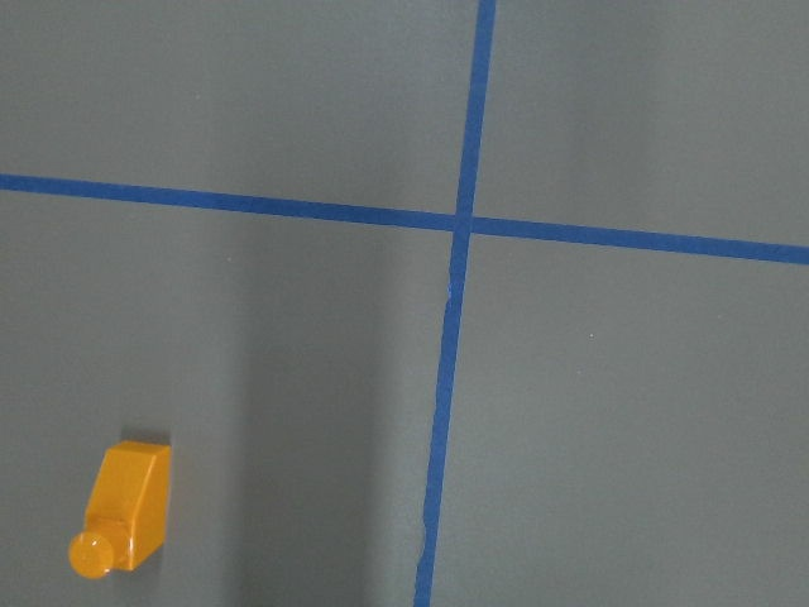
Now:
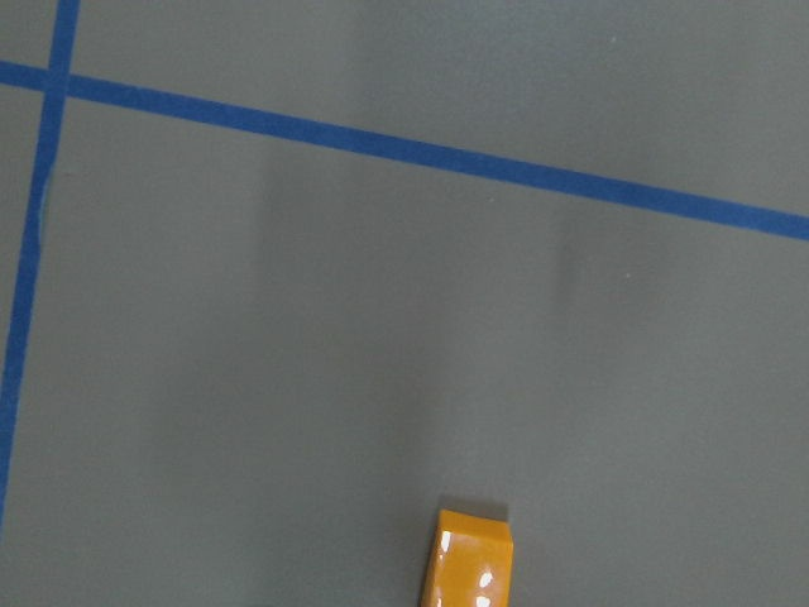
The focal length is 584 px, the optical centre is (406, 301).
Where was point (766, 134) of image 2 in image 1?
[308, 150]
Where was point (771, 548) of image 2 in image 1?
[359, 448]
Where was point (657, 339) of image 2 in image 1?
[256, 302]
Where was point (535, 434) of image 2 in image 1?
[183, 379]
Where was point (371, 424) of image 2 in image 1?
[71, 383]
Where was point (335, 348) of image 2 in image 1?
[41, 331]
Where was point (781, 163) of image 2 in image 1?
[322, 169]
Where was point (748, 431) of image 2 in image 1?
[329, 363]
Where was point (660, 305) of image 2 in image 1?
[254, 278]
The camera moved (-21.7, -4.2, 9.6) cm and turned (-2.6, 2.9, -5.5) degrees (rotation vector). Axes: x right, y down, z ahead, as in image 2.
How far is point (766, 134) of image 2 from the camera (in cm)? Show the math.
Same point in image 1: (308, 150)
Lens distortion: small
With the camera's turn undone = (308, 150) rotated by (2.6, -2.9, 5.5) degrees = (292, 109)
Disparity in x = 292 − 766 = -474 px
Pixels from centre = 292 − 406 = -114 px
Depth = (focal length × move right − pixels from centre × move ahead) / disparity = (584 × (-21.7) − (-114) × 9.6) / (-474) = (-12672.8 − (-1094.4)) / (-474) = -11578.4 / (-474) = 24.4 cm
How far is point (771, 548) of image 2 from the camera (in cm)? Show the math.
Same point in image 1: (359, 448)
Lens distortion: small
With the camera's turn undone = (359, 448) rotated by (2.6, -2.9, 5.5) degrees = (317, 414)
Disparity in x = 317 − 771 = -454 px
Pixels from centre = 317 − 406 = -89 px
Depth = (focal length × move right − pixels from centre × move ahead) / disparity = (584 × (-21.7) − (-89) × 9.6) / (-454) = (-12672.8 − (-854.4)) / (-454) = -11818.4 / (-454) = 26.0 cm
